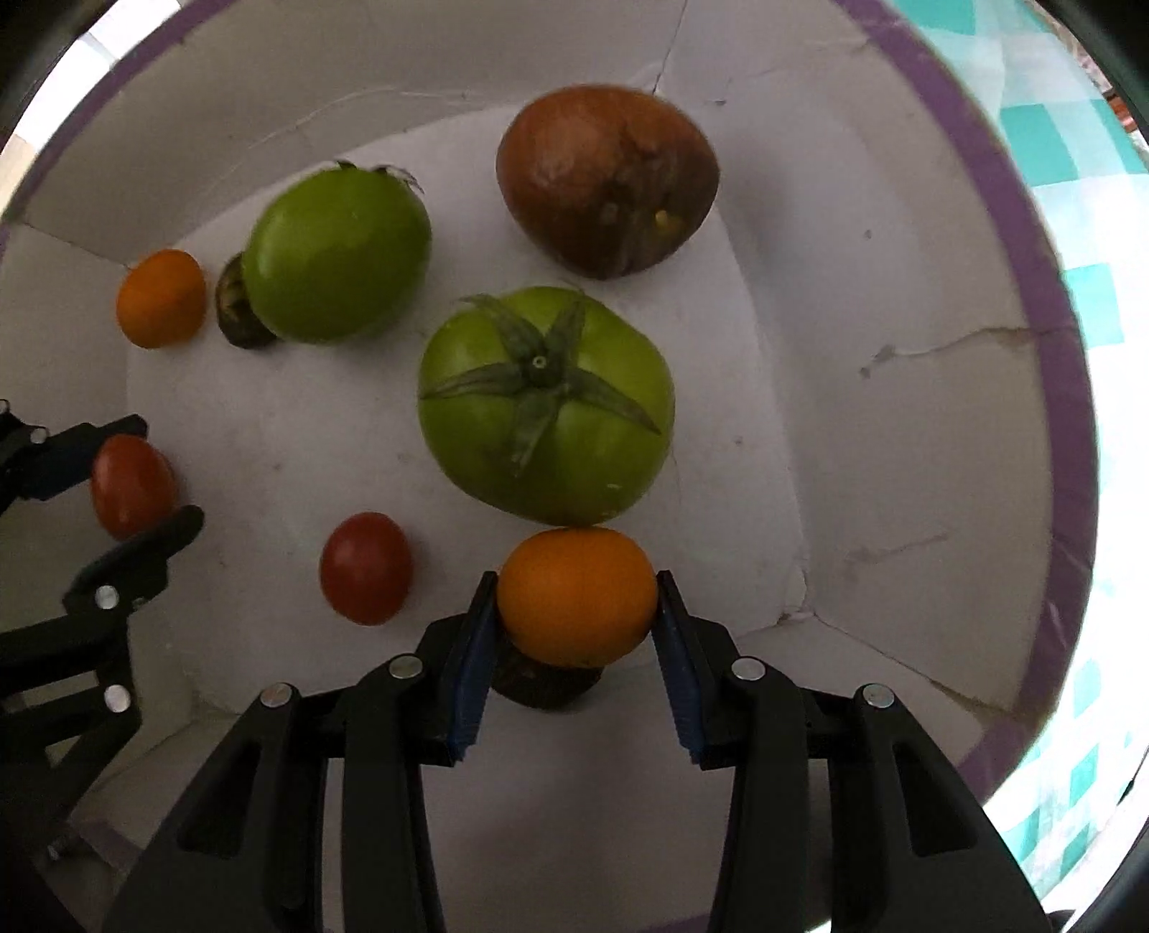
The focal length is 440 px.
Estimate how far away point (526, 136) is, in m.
0.094
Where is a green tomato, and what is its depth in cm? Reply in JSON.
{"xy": [544, 400], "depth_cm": 8.8}
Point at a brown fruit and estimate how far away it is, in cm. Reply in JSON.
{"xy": [608, 176], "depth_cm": 9.0}
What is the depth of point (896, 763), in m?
0.048
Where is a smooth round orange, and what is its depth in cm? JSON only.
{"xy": [576, 594], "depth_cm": 9.5}
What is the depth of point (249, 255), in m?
0.090
